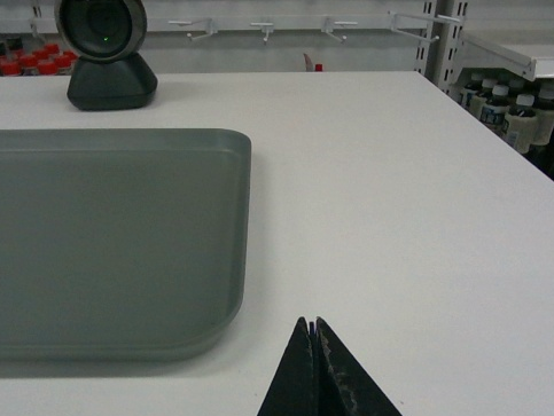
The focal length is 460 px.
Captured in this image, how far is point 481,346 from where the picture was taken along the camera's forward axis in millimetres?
214

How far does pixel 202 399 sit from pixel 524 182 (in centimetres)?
30.4

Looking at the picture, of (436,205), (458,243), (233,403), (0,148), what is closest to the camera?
(233,403)

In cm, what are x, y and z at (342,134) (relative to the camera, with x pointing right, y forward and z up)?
(6.4, 46.1, 7.3)

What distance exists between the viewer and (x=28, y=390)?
0.186 metres

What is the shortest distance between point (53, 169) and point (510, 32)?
1.053 metres

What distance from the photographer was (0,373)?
0.637ft

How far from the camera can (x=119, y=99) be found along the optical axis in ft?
1.674

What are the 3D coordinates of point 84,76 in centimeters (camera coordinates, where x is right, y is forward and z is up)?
(-21.3, 50.4, 14.6)

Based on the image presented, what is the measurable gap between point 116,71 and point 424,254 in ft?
1.287

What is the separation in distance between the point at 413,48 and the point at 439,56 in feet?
0.256

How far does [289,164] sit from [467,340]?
8.66 inches

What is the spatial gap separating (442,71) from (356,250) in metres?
1.042

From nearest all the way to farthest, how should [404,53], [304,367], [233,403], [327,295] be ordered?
1. [304,367]
2. [233,403]
3. [327,295]
4. [404,53]

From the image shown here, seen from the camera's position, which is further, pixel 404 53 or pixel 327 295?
pixel 404 53

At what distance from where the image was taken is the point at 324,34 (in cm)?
112.2

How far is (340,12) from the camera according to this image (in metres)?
1.097

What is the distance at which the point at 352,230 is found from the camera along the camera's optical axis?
0.304m

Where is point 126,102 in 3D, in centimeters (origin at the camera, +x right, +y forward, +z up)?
(-16.9, 51.3, 11.8)

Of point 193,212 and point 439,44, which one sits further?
point 439,44

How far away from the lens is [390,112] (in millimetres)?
526

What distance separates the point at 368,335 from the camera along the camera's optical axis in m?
0.220

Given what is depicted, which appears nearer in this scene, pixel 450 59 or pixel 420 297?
pixel 420 297
